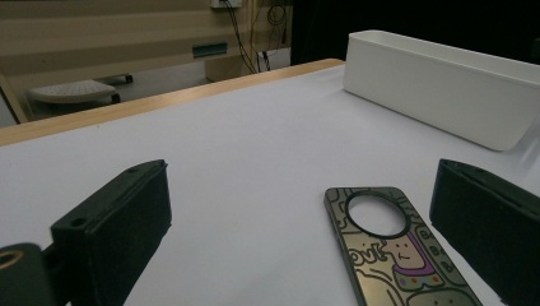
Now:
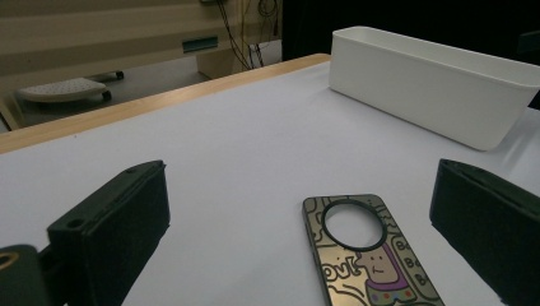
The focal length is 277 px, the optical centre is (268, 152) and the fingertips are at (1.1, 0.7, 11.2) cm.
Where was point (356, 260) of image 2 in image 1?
[381, 247]
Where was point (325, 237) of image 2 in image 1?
[349, 225]
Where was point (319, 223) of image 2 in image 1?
[342, 212]
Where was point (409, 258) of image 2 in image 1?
[434, 246]
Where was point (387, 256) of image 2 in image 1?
[412, 244]
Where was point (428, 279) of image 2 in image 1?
[454, 267]
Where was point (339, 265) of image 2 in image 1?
[365, 251]
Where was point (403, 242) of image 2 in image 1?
[426, 232]
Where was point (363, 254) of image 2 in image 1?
[388, 241]
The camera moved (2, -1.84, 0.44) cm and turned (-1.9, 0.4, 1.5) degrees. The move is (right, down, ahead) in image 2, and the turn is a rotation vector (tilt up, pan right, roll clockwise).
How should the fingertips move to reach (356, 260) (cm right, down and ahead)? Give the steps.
Same point in image 1: (381, 247)
Lens distortion: small
Without the rotation = (381, 247) rotated by (1.9, -0.4, -1.5) degrees = (380, 234)
Shift in y = 234 - 260 = -26 px
Pixels from centre = 234 - 152 = 82 px
Depth = (focal length * move down - pixels from centre * move ahead) / shift = (277 * (-1.84) - 82 * 0.44) / (-26) = (-509.68 - 36.08) / (-26) = -545.76 / (-26) = 21.0 cm
Right of the camera = (x - centre x) * depth / focal length = (356 - 268) * 21.0 / 277 = 6.7 cm
Down from the camera = (y - centre y) * depth / focal length = (260 - 152) * 21.0 / 277 = 8.2 cm
Offset = (right, down, depth) - fingertips = (6.7, 8.2, 21.0) - (1.1, 0.7, 11.2) = (5.6, 7.5, 9.8) cm
If I closed now, would that point be between the fingertips? no
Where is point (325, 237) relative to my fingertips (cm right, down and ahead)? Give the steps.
Same point in image 1: (349, 225)
Lens distortion: small
Without the rotation = (349, 225) rotated by (1.9, -0.4, -1.5) degrees = (348, 213)
Shift in y = 213 - 237 = -24 px
Pixels from centre = 213 - 152 = 61 px
Depth = (focal length * move down - pixels from centre * move ahead) / shift = (277 * (-1.84) - 61 * 0.44) / (-24) = (-509.68 - 26.84) / (-24) = -536.52 / (-24) = 22.4 cm
Right of the camera = (x - centre x) * depth / focal length = (325 - 268) * 22.4 / 277 = 4.6 cm
Down from the camera = (y - centre y) * depth / focal length = (237 - 152) * 22.4 / 277 = 6.9 cm
Offset = (right, down, depth) - fingertips = (4.6, 6.9, 22.4) - (1.1, 0.7, 11.2) = (3.5, 6.2, 11.2) cm
If I closed now, would that point be between the fingertips? no
